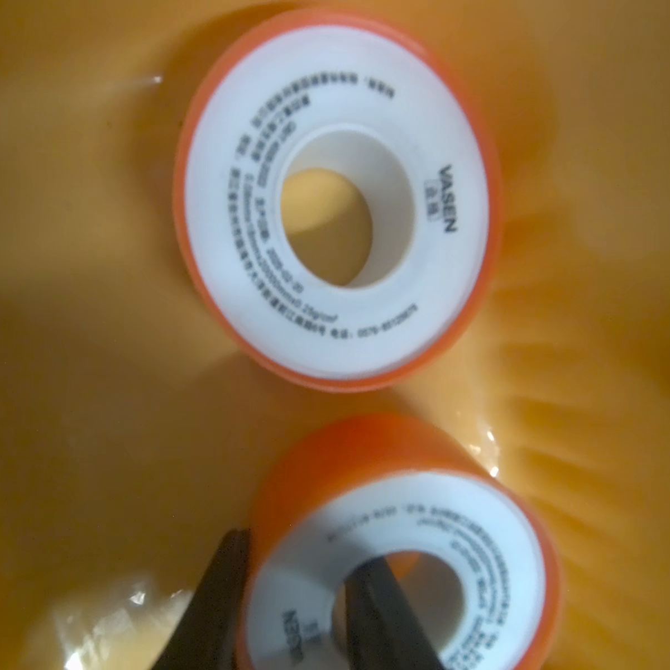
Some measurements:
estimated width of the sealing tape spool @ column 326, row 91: 7 centimetres
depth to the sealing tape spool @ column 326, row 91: 7 centimetres
